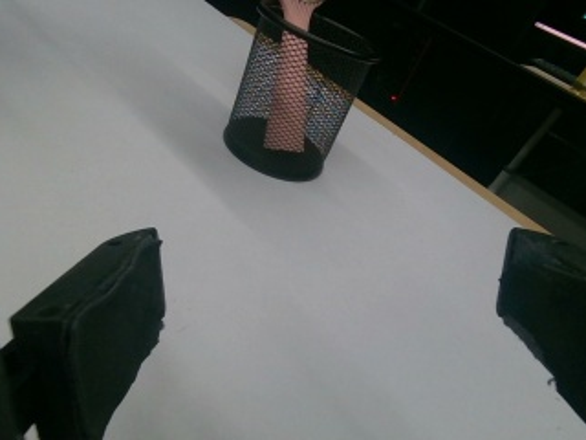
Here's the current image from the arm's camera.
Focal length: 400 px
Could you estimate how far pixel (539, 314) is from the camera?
3.1 inches.

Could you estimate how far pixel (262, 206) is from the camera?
10.1 inches.

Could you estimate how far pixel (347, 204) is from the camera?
11.7 inches.

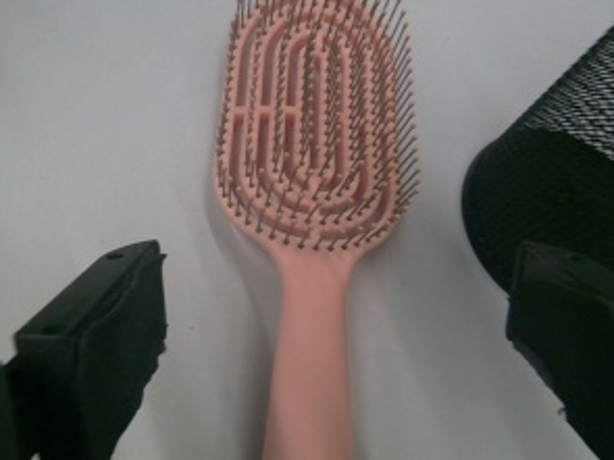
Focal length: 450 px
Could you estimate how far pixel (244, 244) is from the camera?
6.5 inches.

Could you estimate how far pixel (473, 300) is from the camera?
6.8 inches.

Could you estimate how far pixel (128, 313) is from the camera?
3.0 inches.

